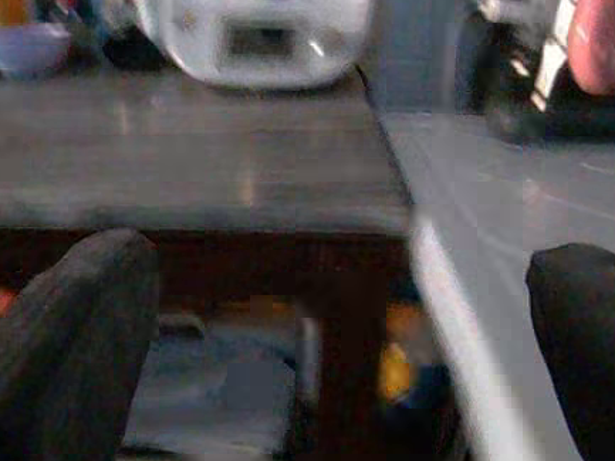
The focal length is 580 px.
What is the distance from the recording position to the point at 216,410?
87.2 centimetres

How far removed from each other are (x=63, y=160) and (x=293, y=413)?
0.56m

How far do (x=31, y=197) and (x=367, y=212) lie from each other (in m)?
0.25

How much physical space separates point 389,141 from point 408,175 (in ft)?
0.38

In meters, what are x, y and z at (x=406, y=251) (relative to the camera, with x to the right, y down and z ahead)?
(0.072, 0.016, 0.421)

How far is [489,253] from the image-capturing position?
0.36 meters

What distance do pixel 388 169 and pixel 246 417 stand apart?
1.688 feet

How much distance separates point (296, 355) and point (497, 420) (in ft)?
2.53

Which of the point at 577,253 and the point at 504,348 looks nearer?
the point at 577,253

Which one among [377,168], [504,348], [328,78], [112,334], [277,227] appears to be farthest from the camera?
[328,78]

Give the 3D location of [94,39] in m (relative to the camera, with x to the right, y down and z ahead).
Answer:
(-0.363, -0.326, 0.972)

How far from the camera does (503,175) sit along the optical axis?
510 mm

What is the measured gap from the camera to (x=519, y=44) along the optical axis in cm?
76.6

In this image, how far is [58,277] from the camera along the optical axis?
0.253 ft

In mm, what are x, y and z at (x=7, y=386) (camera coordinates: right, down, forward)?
(-31, 16, 59)

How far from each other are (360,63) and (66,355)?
0.74 m

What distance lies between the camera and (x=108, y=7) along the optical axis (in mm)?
964

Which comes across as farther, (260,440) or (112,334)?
(260,440)

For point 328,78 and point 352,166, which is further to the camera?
point 328,78

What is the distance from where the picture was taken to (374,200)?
447 millimetres

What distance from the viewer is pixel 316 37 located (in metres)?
0.76

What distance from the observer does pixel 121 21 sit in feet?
3.12

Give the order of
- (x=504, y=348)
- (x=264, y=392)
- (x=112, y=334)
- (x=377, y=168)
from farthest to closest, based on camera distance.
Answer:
(x=264, y=392) > (x=377, y=168) > (x=504, y=348) > (x=112, y=334)
